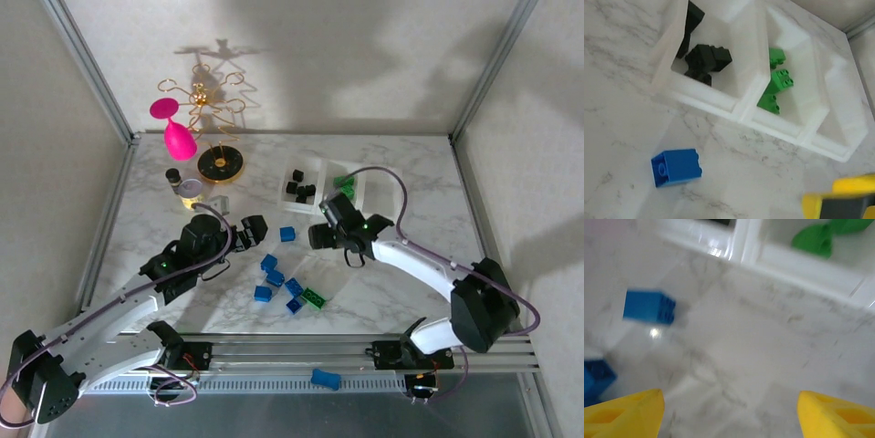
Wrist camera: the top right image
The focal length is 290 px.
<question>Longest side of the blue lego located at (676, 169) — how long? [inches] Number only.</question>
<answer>1.9</answer>
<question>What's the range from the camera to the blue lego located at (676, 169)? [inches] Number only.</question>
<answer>11.1</answer>
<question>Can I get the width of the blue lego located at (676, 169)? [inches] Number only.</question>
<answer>1.3</answer>
